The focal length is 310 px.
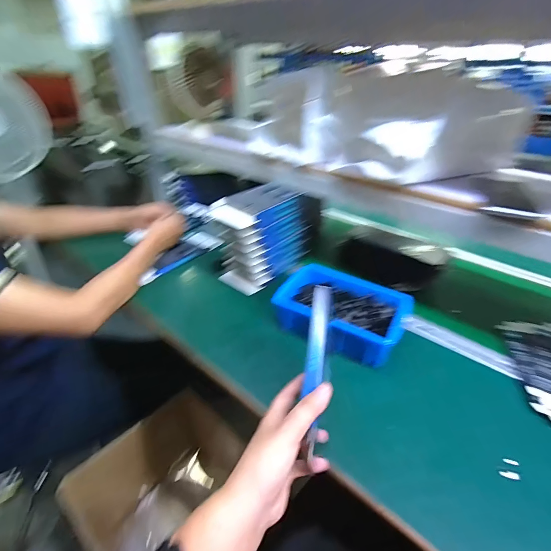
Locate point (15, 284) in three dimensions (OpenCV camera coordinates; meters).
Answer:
(-0.408, 0.014, 0.488)

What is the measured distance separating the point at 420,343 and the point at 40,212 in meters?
0.918

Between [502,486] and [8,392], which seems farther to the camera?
[8,392]

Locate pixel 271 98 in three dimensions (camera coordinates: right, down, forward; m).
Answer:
(-0.014, -0.607, 1.067)

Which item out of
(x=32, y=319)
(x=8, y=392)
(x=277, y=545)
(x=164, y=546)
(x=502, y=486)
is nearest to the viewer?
(x=164, y=546)

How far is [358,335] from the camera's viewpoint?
1.537 ft

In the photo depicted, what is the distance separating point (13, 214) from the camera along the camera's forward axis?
75.2 centimetres

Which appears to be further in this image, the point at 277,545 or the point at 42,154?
the point at 42,154

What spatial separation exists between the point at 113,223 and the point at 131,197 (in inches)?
26.81

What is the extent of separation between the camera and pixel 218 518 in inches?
9.42

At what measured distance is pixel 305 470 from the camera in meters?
0.345

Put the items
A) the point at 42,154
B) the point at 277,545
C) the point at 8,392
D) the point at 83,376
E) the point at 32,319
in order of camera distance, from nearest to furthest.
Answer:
1. the point at 277,545
2. the point at 32,319
3. the point at 8,392
4. the point at 83,376
5. the point at 42,154

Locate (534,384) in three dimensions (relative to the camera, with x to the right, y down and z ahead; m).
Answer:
(0.385, 0.163, 0.462)

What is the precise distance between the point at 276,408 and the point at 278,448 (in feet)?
0.188

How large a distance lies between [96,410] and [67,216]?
532mm

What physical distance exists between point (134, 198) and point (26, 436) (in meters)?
1.021

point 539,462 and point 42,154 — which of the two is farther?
point 42,154

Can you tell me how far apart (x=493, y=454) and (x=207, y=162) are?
858 mm

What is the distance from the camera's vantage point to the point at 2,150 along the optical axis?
112.4 centimetres

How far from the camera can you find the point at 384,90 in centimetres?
73.6

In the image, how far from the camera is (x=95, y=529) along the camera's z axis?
0.779 meters

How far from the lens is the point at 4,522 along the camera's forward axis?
2.661 ft

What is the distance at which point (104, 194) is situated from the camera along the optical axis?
139.0 cm
